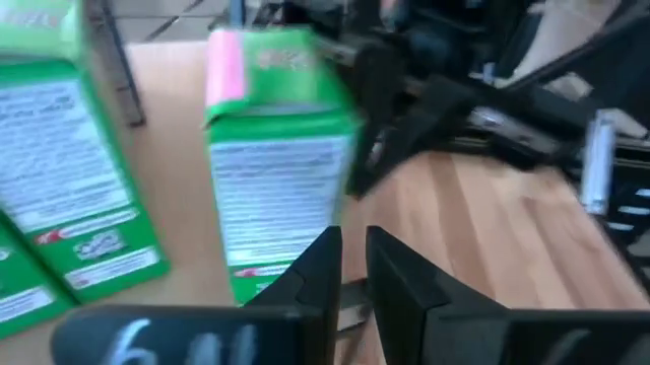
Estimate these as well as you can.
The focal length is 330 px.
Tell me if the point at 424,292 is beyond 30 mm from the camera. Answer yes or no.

Yes

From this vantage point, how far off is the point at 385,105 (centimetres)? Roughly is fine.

18 cm

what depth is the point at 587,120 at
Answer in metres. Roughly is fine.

0.17 m

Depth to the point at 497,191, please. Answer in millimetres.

487 mm

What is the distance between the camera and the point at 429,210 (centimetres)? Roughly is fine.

44 cm

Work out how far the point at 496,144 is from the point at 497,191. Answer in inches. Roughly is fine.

12 in

